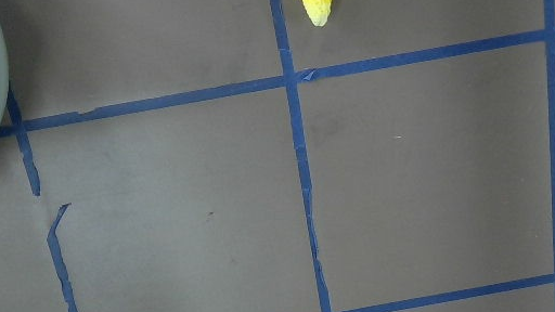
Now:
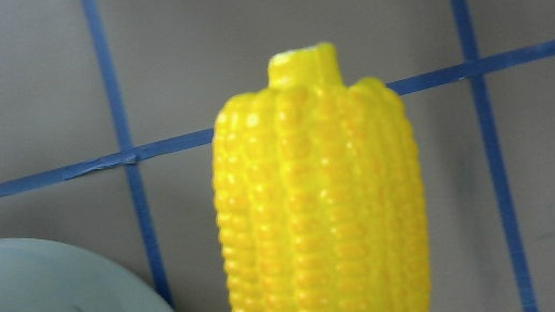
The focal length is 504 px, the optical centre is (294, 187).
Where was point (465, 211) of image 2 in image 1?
out of view
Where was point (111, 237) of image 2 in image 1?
out of view
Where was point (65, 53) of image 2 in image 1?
out of view
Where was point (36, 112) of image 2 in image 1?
out of view
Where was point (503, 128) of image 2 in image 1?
out of view
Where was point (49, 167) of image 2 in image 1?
out of view
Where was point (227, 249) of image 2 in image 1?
moved
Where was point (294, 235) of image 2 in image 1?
out of view
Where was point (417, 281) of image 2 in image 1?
moved
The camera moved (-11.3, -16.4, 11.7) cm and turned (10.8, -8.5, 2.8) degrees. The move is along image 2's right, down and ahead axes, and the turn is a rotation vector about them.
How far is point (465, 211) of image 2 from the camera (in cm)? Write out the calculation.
Same point in image 1: out of view, so can't triangulate
Depth by eye ≈ 33.0 cm
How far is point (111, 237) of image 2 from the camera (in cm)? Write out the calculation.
Same point in image 1: out of view, so can't triangulate
Depth by eye ≈ 35.4 cm
